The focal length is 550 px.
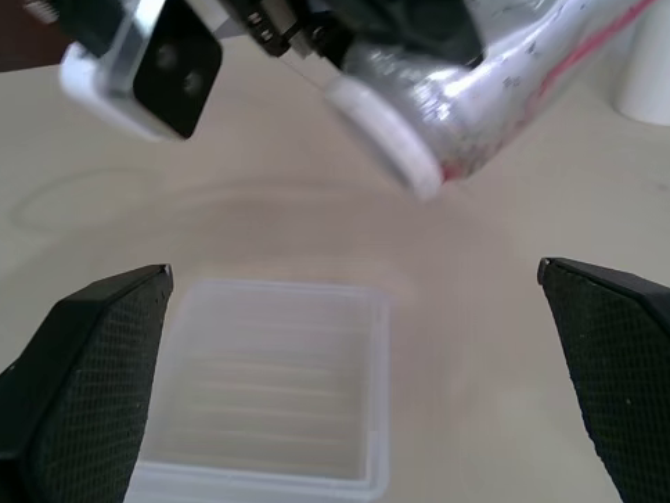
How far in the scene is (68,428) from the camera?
0.199ft

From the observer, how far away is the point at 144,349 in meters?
0.087

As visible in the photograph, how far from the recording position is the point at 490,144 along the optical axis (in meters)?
0.155

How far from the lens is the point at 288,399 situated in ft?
0.861

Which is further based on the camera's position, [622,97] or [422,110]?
[622,97]

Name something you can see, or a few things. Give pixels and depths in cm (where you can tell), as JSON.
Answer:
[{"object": "box", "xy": [296, 474]}, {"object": "jar", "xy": [546, 24], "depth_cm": 14.6}]

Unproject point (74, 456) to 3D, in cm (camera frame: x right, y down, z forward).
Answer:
(-3.0, 2.4, 6.2)

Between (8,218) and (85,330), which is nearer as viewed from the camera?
(85,330)

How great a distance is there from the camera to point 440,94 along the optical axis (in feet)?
0.466

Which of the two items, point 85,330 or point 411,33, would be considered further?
point 411,33

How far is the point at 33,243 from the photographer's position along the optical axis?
36.6 centimetres

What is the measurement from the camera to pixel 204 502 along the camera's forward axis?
21.7 centimetres

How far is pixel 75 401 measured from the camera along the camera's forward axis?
0.203ft

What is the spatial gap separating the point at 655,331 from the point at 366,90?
95 mm

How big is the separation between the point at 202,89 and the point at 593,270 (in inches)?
5.82

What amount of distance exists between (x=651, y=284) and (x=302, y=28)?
0.486ft

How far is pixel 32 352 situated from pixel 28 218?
0.380 metres

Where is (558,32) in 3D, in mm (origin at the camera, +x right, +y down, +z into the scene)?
(61, -60, 148)
